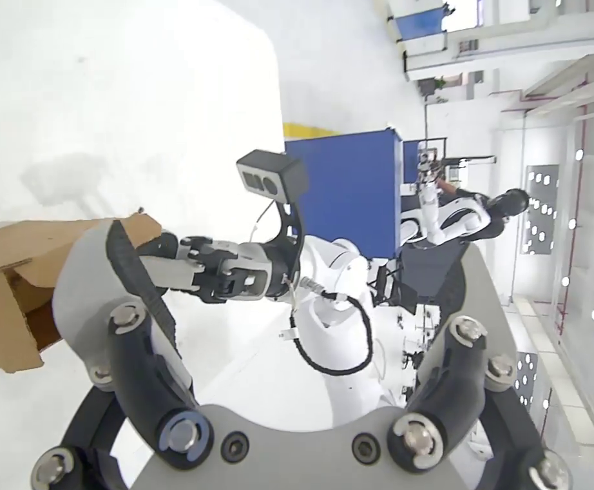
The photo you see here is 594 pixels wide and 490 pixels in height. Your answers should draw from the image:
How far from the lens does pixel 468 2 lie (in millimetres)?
5538

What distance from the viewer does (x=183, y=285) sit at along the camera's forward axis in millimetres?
252

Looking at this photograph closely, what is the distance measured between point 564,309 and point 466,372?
9894mm

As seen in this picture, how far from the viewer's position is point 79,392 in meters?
0.318

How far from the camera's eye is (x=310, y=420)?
2751 millimetres

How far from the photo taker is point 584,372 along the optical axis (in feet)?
21.093

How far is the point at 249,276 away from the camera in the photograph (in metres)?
0.285

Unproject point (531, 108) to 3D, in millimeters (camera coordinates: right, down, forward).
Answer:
(5283, -3068, 6560)

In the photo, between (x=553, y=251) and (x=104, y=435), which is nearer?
(x=104, y=435)

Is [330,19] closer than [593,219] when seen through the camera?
Yes

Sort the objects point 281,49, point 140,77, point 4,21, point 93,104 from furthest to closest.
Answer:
point 281,49
point 140,77
point 93,104
point 4,21

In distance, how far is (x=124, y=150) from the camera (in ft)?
1.149

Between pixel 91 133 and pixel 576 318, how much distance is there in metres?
9.562

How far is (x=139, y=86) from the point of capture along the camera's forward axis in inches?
14.21

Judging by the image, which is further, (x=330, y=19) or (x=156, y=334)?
(x=330, y=19)

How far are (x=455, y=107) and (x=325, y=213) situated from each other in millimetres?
7040

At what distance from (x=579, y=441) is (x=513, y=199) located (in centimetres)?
619.9

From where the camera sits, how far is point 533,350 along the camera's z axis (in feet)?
22.855

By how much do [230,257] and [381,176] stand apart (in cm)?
126.3

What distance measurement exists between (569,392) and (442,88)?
7086 millimetres

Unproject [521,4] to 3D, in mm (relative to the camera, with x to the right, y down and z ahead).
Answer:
(4238, -4523, 5264)

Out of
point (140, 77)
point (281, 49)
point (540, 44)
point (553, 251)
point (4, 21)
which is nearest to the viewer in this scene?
point (4, 21)

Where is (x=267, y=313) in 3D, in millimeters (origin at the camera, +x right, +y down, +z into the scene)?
(-61, 143, 653)
